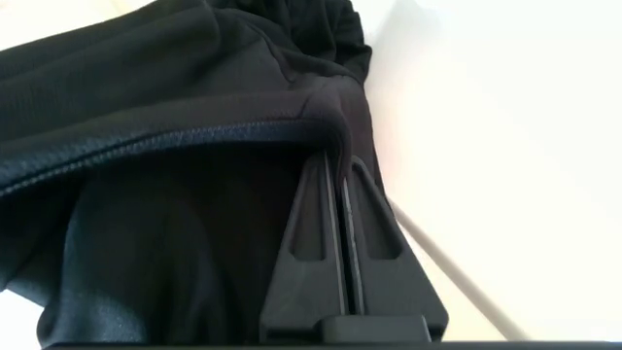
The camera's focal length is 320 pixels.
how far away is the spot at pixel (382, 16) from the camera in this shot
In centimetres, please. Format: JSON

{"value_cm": 34.8}

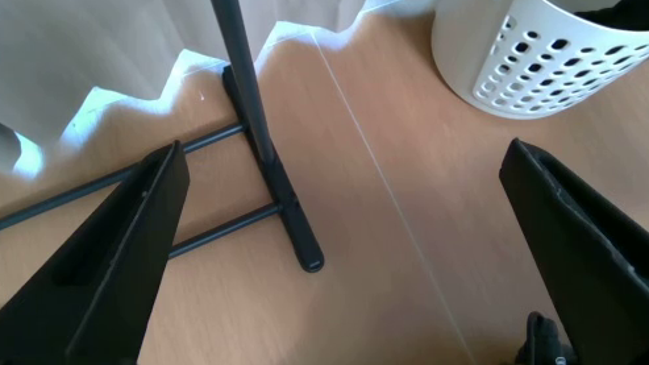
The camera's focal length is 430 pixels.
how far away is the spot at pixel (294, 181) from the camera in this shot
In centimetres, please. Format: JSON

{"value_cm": 77.3}

